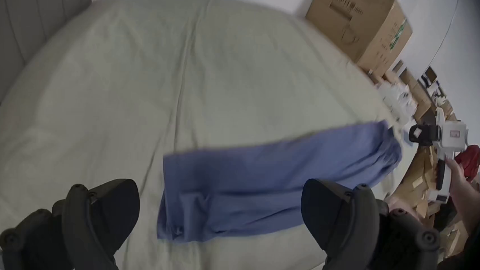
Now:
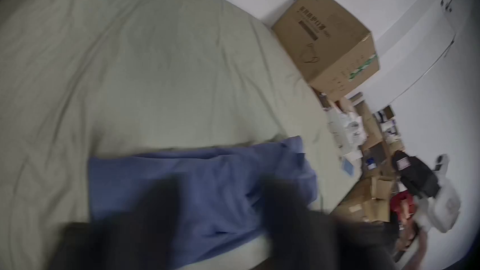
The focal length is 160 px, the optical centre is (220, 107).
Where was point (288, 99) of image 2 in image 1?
[346, 83]
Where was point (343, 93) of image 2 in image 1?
[388, 66]
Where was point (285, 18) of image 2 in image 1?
[316, 5]
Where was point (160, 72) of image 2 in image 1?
[247, 82]
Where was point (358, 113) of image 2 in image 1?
[405, 82]
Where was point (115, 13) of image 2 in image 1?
[179, 37]
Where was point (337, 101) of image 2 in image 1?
[383, 75]
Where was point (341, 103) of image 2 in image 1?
[387, 77]
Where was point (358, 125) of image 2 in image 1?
[408, 94]
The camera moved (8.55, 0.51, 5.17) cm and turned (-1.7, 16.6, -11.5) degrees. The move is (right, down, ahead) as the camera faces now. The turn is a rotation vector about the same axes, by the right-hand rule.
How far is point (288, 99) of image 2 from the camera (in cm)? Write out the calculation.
Match in image 1: (346, 83)
Lens distortion: too large to triangulate
Depth ≈ 54.2 cm
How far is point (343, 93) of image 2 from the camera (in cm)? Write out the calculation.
Match in image 1: (388, 66)
Lens distortion: too large to triangulate
Depth ≈ 100.2 cm
